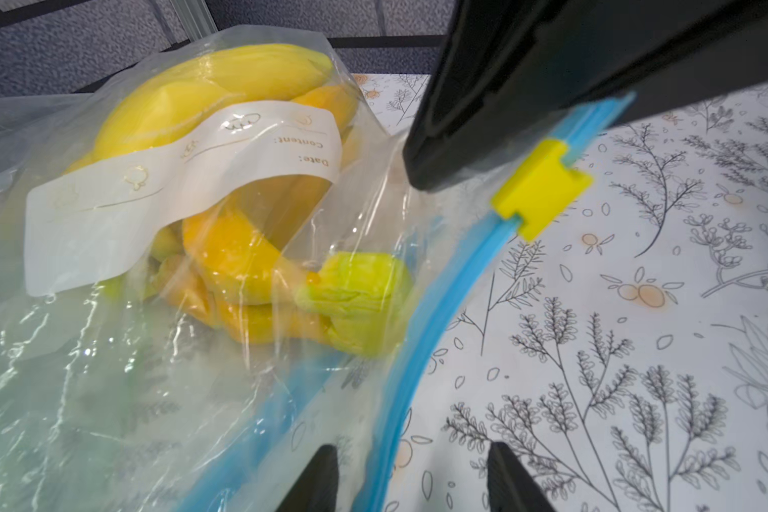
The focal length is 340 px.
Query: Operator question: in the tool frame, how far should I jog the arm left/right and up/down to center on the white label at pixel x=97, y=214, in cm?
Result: 13.6 centimetres to the left; 3.9 centimetres up.
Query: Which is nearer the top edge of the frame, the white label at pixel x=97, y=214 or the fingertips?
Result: The white label at pixel x=97, y=214.
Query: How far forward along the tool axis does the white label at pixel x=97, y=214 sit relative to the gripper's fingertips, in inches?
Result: Around 3.2 inches.
